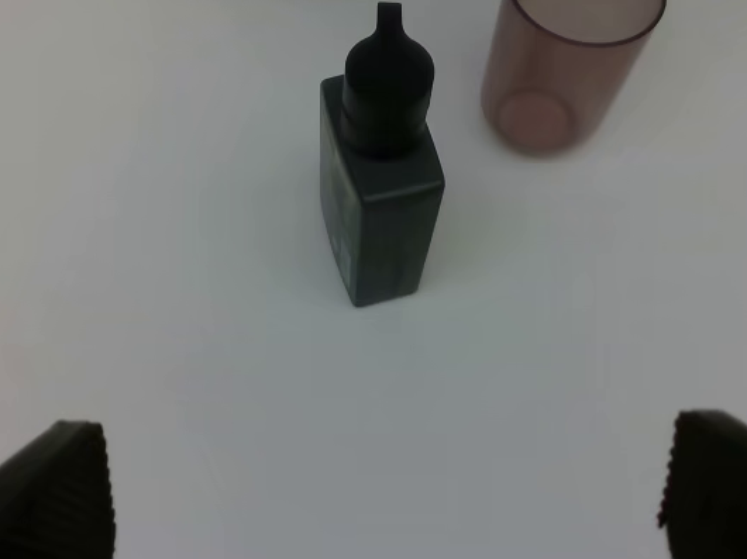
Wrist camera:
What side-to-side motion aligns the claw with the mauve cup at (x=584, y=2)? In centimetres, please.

9.7 cm right.

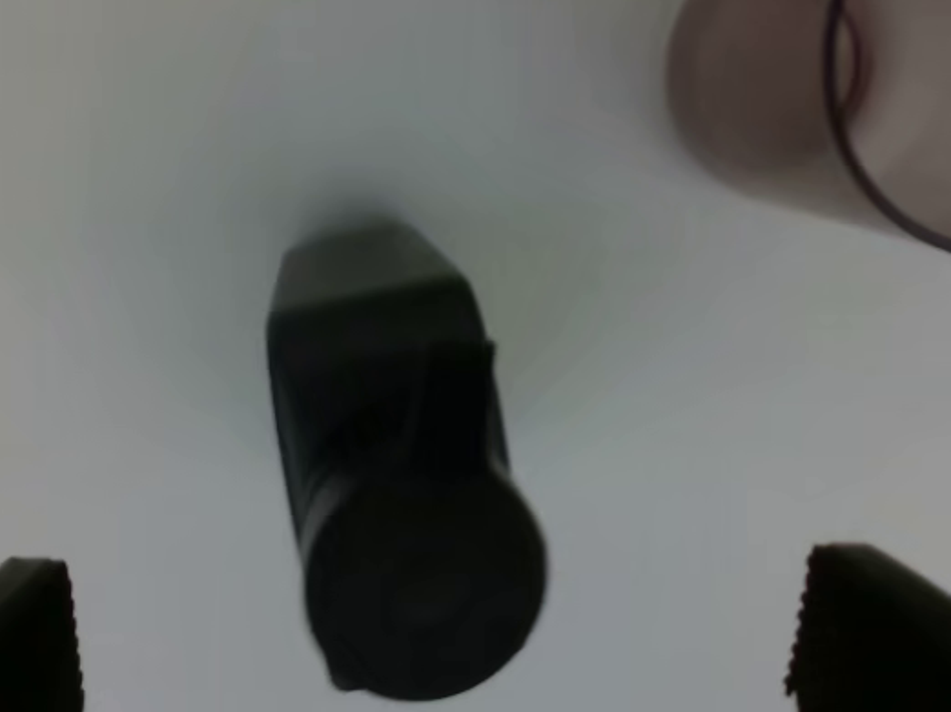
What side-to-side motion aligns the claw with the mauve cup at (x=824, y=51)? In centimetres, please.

5.8 cm right.

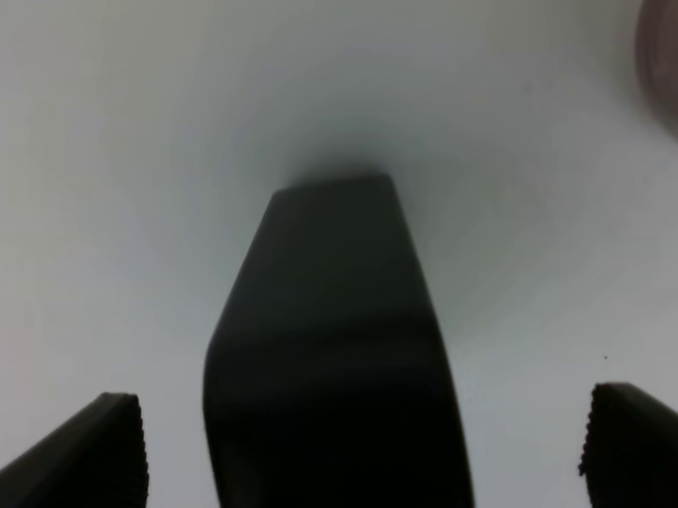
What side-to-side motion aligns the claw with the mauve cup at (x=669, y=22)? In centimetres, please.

6.9 cm right.

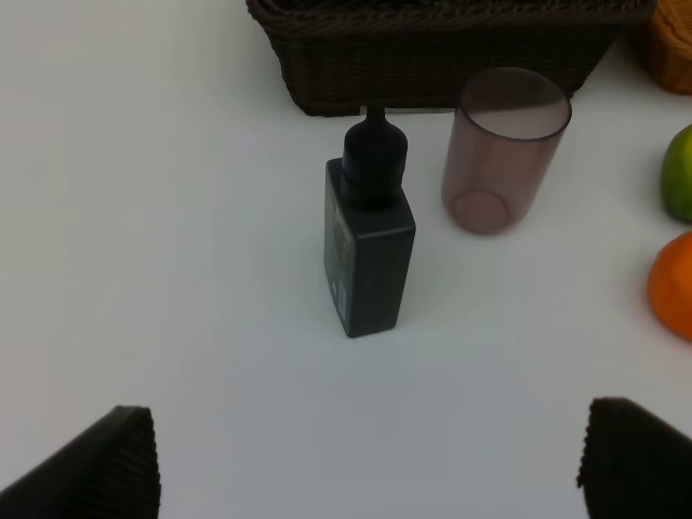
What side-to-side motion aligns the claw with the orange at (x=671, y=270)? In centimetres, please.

19.4 cm right.

